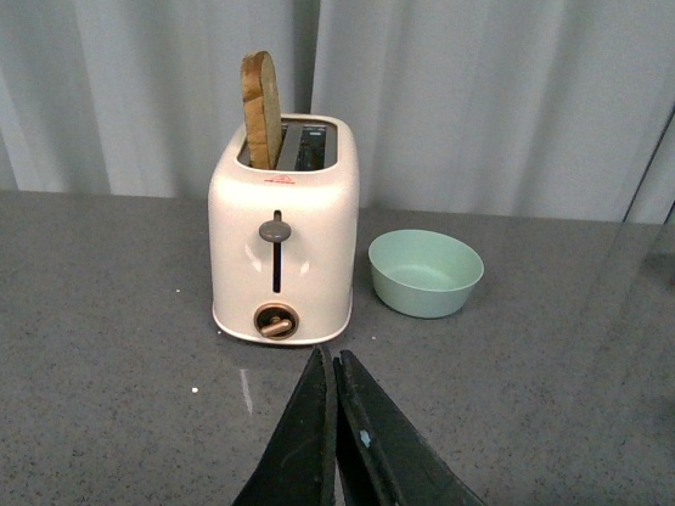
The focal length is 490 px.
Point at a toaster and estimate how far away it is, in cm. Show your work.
Location: (283, 220)
Edges: (209, 229), (355, 229)
Apparent span = 355 − 209 = 146 px
Physical span ≈ 11.9 cm
Distance from the camera = focal length × physical span / apparent span = 490 × 11.9 / 146 = 39.9 cm
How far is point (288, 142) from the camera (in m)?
0.461
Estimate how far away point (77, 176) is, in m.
0.736
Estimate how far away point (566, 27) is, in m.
0.565
